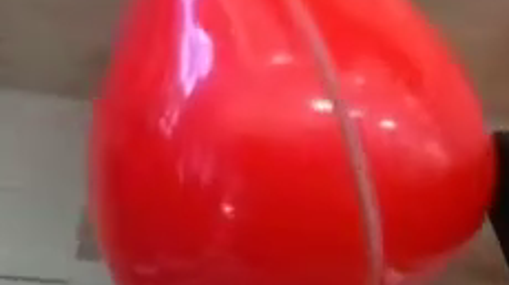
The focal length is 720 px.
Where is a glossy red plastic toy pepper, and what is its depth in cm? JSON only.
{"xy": [291, 138], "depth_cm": 8.7}
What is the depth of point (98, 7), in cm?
13.2
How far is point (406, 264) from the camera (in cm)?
9.0
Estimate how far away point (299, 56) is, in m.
0.090
